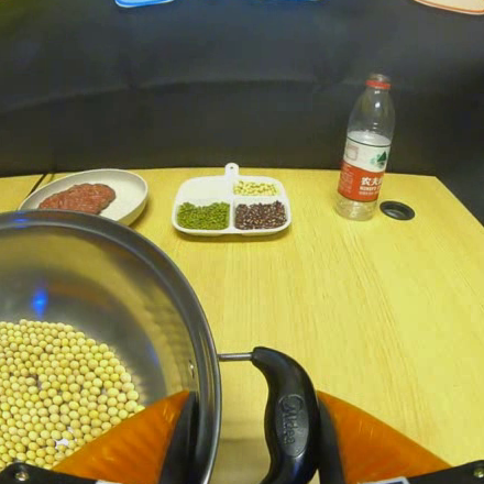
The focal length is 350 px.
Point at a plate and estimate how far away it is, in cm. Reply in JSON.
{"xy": [205, 189], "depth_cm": 53.0}
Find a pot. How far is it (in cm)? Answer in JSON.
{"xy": [53, 266], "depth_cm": 22.2}
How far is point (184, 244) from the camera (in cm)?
44.4
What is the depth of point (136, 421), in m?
0.108
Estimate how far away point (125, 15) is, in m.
0.441
